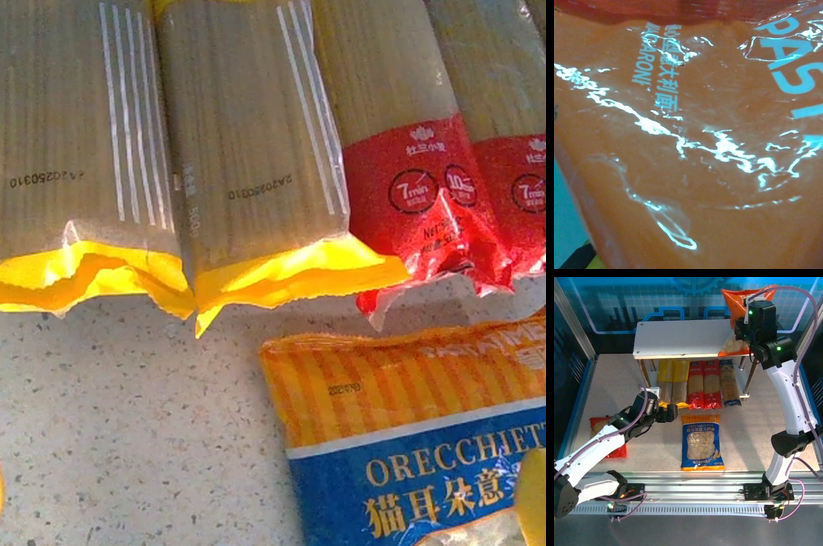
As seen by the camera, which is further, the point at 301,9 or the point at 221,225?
the point at 301,9

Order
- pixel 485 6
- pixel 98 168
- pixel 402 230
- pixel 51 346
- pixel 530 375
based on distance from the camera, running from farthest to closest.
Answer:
1. pixel 485 6
2. pixel 530 375
3. pixel 51 346
4. pixel 402 230
5. pixel 98 168

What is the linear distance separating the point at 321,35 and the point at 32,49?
0.14 metres

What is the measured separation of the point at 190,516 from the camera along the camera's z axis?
0.809 feet

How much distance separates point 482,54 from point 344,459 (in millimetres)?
226

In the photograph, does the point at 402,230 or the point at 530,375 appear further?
the point at 530,375

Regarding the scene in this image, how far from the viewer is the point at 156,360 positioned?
0.27 meters

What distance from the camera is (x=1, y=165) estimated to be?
0.18 meters

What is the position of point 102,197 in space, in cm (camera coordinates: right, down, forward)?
(-6.1, -2.7, 18.5)

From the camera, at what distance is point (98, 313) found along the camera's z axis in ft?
0.88

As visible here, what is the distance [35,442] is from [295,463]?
12.4cm

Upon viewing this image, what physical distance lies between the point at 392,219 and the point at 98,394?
0.16m

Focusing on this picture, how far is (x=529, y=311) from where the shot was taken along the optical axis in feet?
1.18

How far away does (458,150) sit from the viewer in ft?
0.79

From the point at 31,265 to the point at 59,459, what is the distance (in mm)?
110

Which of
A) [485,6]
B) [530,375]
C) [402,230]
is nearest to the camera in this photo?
[402,230]

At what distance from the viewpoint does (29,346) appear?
25.0cm

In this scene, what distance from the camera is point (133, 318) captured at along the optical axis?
271mm

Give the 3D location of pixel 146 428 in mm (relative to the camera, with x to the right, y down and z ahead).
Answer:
(-63, 77, 254)

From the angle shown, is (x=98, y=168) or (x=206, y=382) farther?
(x=206, y=382)

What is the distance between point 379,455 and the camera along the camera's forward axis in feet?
0.79

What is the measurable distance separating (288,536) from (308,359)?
0.09 metres

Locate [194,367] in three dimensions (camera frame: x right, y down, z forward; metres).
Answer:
(-0.041, 0.050, 0.273)
